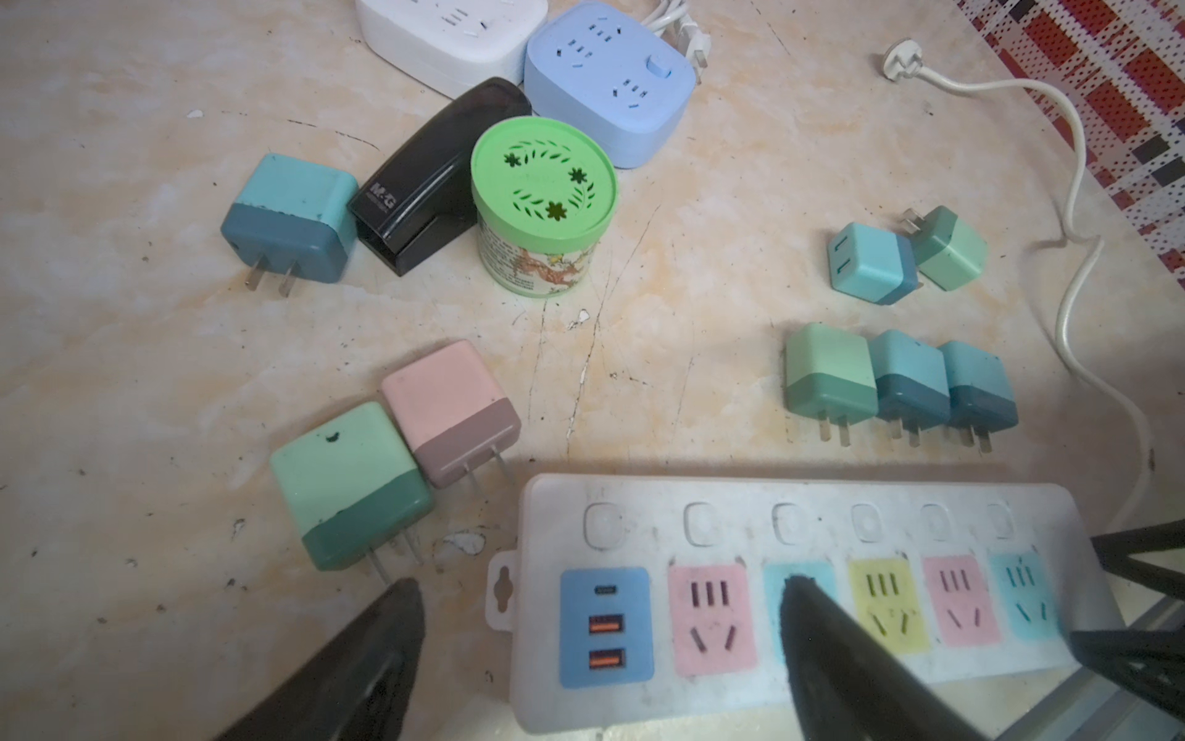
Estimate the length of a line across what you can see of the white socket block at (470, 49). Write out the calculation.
Real size ≈ 9.2 cm
Edges: (372, 49), (524, 49)
Size in the image = 524 − 372 = 152 px
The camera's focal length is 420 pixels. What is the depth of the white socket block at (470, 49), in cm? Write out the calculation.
Depth = focal length × real size ÷ size in the image = 420 × 9.2 ÷ 152 = 25.4 cm
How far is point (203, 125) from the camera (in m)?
0.214
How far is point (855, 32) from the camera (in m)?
0.435
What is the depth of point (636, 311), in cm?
23.8
